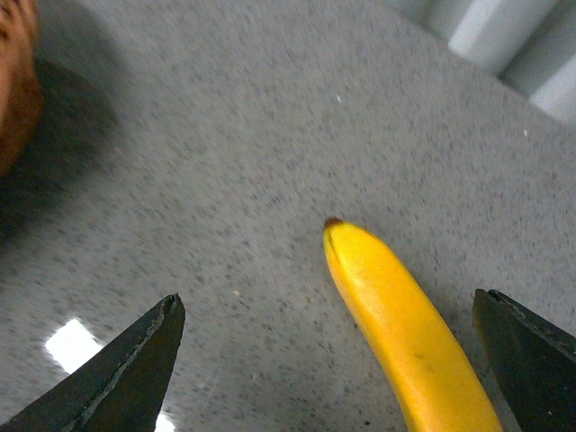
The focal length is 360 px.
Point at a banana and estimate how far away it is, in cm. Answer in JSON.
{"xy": [438, 391], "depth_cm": 14.3}
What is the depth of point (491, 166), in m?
0.23
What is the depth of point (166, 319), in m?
0.09
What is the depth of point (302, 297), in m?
0.19
